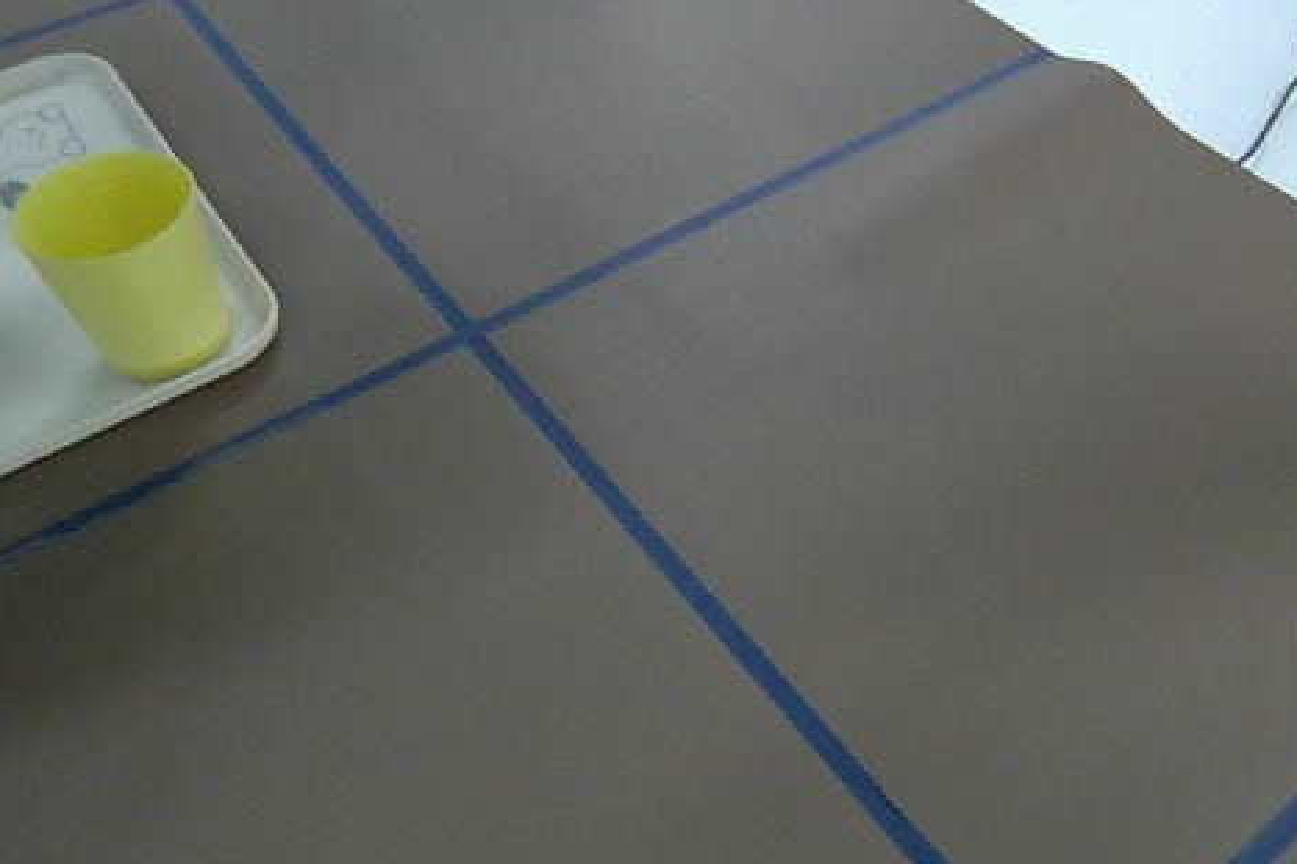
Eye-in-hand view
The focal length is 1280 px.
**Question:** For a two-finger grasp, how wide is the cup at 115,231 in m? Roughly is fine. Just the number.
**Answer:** 0.07

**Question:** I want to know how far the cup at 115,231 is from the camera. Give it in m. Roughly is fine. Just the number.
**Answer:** 0.58

